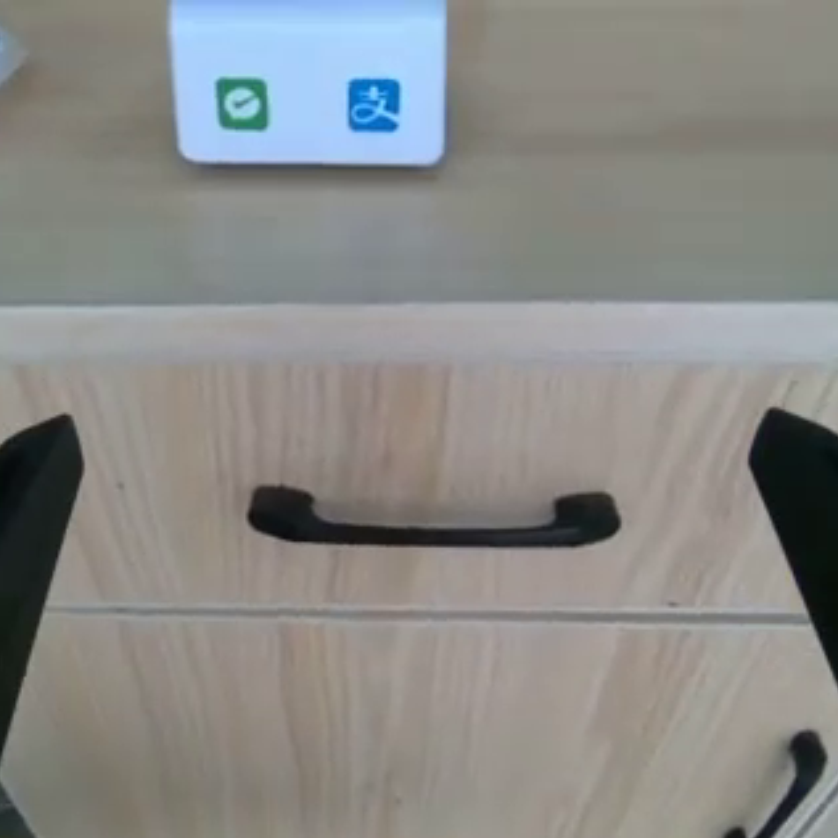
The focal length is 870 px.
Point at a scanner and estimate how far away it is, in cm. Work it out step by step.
Location: (310, 77)
Opposite edges: (173, 83), (445, 83)
Span in the image = 445 - 173 = 272 px
Real span ~ 9.2 cm
Depth = focal length * real span / span in the image = 870 * 9.2 / 272 = 29.4 cm
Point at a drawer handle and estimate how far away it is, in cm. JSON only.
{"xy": [434, 535], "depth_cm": 31.1}
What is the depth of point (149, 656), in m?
0.387
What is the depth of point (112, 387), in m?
0.272
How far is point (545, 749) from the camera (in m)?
0.462
